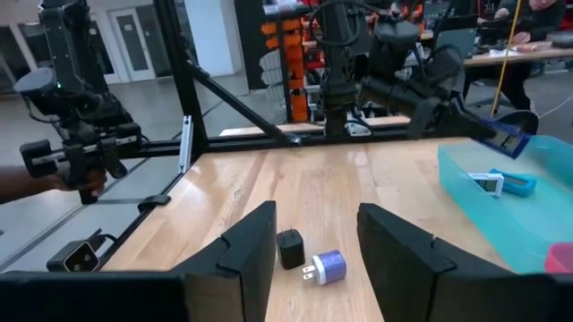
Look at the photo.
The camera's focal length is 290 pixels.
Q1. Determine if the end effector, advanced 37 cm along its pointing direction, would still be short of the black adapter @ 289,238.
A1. No

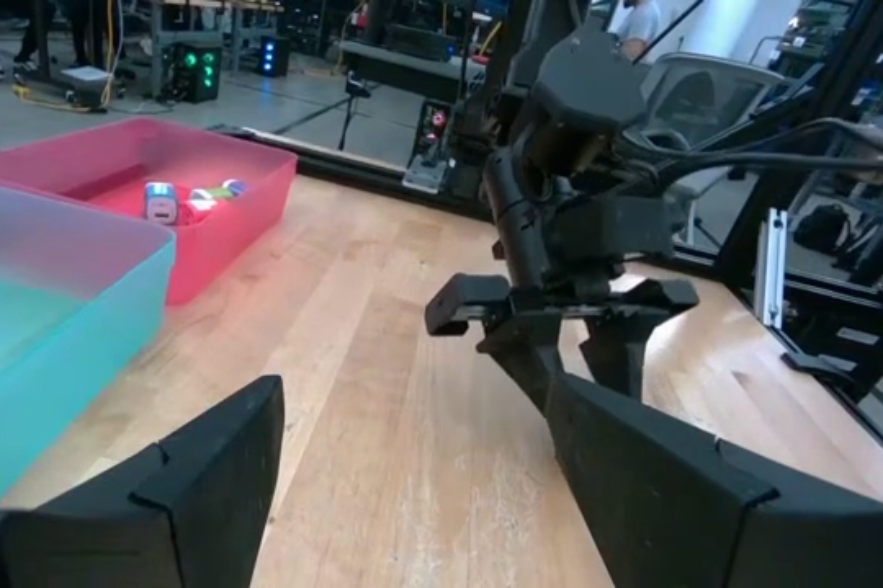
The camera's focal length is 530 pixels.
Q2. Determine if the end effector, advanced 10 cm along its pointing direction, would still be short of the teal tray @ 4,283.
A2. Yes

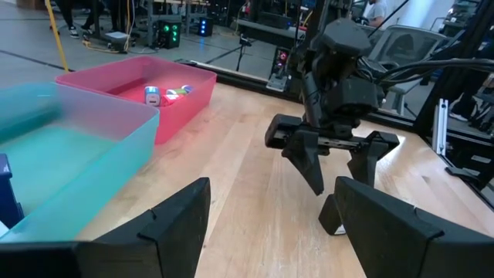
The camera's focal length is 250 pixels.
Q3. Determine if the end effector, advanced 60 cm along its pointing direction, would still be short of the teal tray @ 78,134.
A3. No

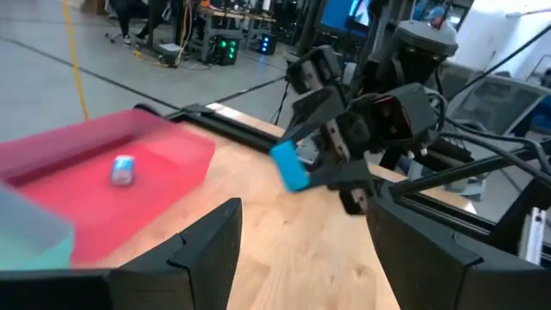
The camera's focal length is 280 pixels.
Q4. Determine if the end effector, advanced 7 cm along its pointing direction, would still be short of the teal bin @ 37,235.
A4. Yes

